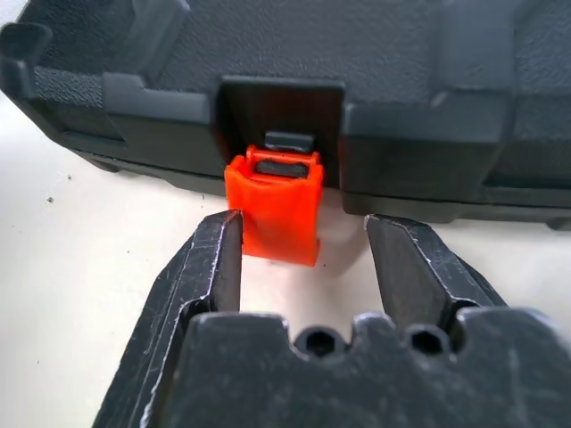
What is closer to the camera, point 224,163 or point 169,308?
point 169,308

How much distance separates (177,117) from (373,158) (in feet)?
0.180

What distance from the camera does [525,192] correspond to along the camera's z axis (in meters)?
0.098

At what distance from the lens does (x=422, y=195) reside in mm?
105

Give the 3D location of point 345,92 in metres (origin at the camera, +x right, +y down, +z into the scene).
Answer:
(0.016, -0.029, 0.085)

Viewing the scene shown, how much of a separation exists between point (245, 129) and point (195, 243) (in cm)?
4.8

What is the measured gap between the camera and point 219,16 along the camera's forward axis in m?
0.105

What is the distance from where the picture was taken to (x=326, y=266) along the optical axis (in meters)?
0.132

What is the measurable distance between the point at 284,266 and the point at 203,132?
6.0 cm

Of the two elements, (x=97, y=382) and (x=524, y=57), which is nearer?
(x=524, y=57)

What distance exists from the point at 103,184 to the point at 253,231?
105 mm

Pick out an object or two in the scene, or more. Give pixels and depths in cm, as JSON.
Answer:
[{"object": "orange latch", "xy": [275, 206], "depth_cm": 10.2}]

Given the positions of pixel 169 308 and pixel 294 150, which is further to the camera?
pixel 294 150

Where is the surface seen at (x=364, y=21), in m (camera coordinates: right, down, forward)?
(0.022, -0.050, 0.092)

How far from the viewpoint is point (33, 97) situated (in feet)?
0.379

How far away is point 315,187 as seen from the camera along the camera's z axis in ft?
0.318

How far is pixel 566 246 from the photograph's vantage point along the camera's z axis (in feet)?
0.363

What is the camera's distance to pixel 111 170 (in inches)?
6.73
